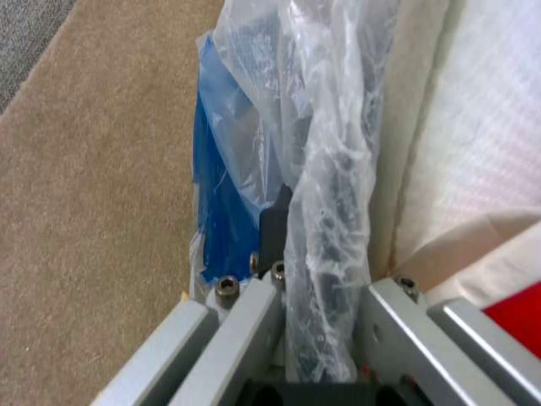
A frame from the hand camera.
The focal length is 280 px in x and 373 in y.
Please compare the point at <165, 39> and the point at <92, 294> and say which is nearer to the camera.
point at <92, 294>
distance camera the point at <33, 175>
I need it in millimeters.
396
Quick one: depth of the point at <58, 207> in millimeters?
395
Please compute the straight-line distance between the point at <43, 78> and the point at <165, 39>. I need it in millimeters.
192
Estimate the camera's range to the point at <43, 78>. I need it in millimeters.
424
